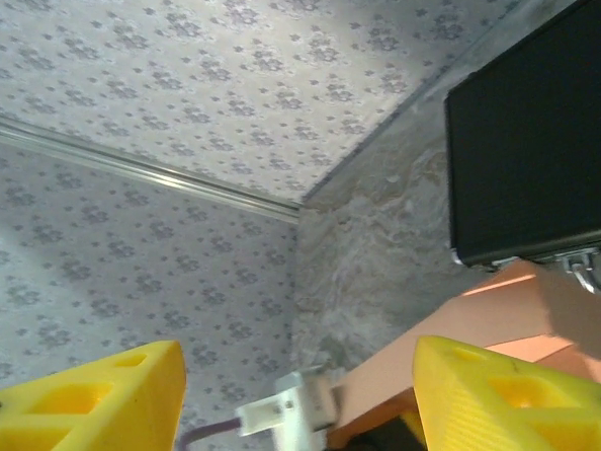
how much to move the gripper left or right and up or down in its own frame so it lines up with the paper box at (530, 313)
4.3 inches to the right / 1.9 inches down.
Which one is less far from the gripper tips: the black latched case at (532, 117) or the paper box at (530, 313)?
The paper box.
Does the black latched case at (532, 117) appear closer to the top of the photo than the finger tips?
Yes.
